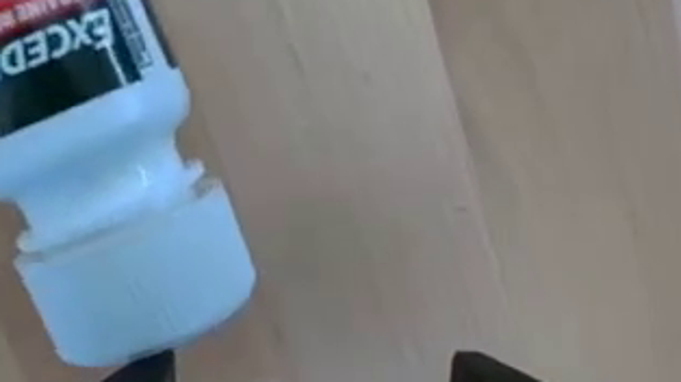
At what distance from the camera does the spot at pixel (397, 170) appear?
Options: 1.1 inches | 2.4 inches | 5.0 inches
-> 5.0 inches
the spot at pixel (263, 107) vs the white medicine bottle seen at (37, 42), which is further away
Options: the white medicine bottle seen at (37, 42) | the spot at pixel (263, 107)
-> the spot at pixel (263, 107)
distance from camera to the spot at pixel (562, 313)?
Options: 2.6 inches | 5.4 inches
-> 5.4 inches
Tell me the distance from the viewpoint to the spot at pixel (285, 144).
Options: 4.8 inches | 0.7 inches | 2.5 inches | 1.3 inches
-> 4.8 inches
is the spot at pixel (27, 51) more distant from the lens than the spot at pixel (257, 350)
Options: Yes | No
-> No
distance camera the spot at pixel (252, 176)
Options: 2.5 inches | 0.7 inches | 4.8 inches | 1.3 inches
-> 4.8 inches
